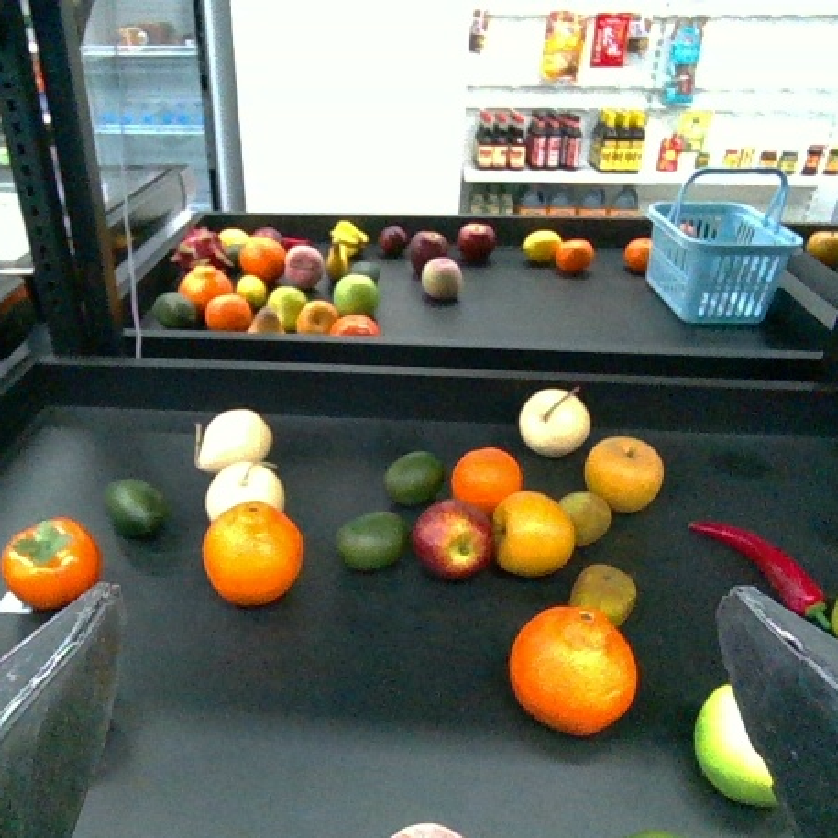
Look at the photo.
- Looking at the picture, what's the actual width of the apple at pixel x=452, y=530? In cm, please. Reply in plain English.
- 8.1 centimeters wide.
